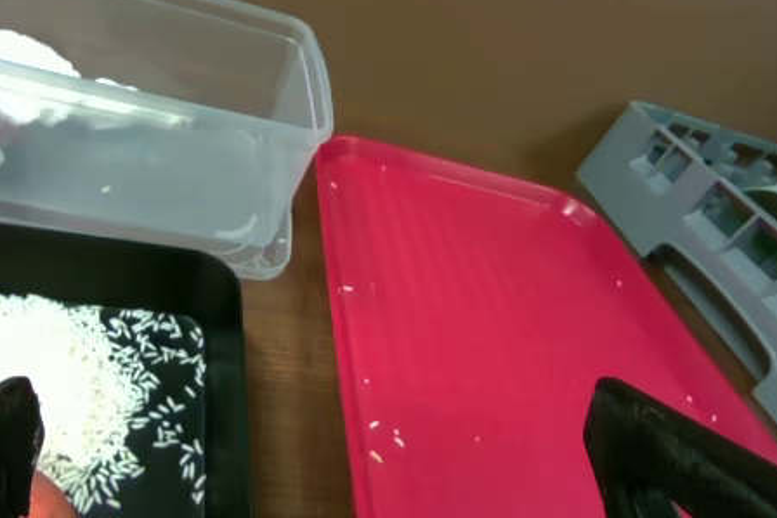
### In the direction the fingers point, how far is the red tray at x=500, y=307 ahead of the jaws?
26.5cm

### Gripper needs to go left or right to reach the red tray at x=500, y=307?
Right

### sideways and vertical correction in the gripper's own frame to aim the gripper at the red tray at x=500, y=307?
Right 13.2cm, down 17.3cm

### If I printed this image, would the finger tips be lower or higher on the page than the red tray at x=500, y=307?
Lower

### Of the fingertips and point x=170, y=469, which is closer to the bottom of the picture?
Point x=170, y=469

